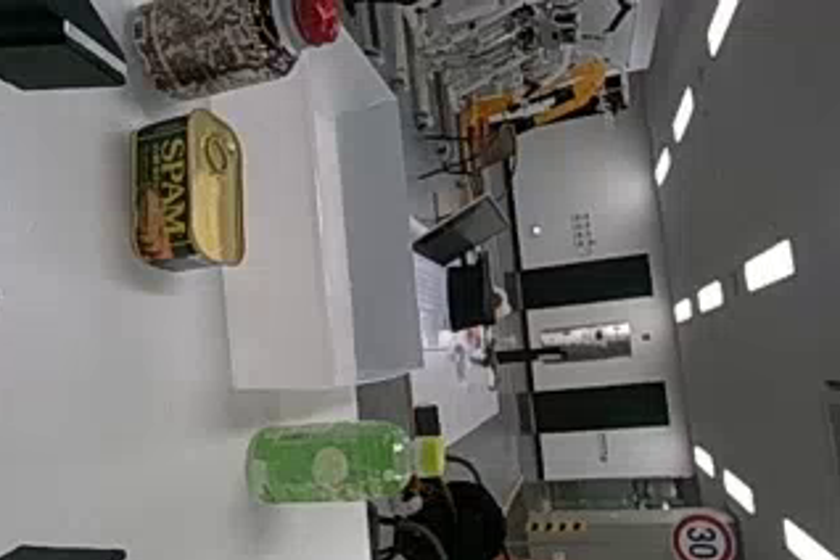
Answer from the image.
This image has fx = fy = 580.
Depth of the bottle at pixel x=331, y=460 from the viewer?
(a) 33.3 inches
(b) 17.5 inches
b
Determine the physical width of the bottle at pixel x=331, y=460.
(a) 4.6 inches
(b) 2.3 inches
b
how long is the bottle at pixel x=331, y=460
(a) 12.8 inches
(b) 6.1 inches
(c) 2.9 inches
b
